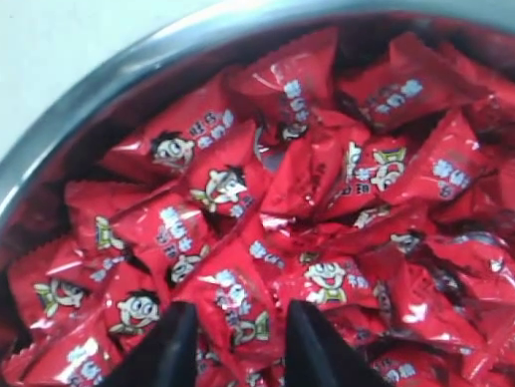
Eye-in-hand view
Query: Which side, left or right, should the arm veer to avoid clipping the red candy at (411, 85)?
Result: left
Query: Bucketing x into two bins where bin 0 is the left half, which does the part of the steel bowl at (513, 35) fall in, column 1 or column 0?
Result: column 1
